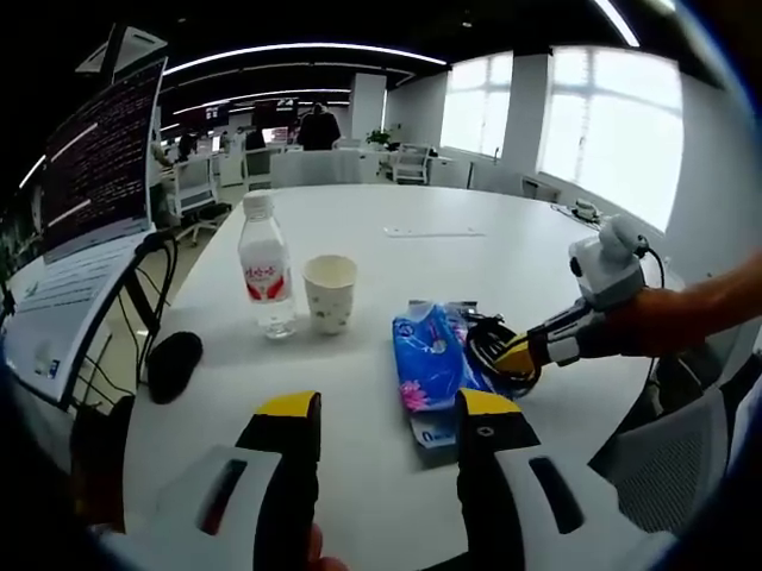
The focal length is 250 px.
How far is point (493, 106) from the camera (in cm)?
278.4
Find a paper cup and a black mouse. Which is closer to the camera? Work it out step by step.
Paper cup: at (329, 274), depth: about 31.0 cm
Black mouse: at (181, 350), depth: about 21.9 cm
Depths: 21.9 < 31.0
Closer: black mouse
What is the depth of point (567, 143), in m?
1.928
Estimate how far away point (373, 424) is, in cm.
21.0
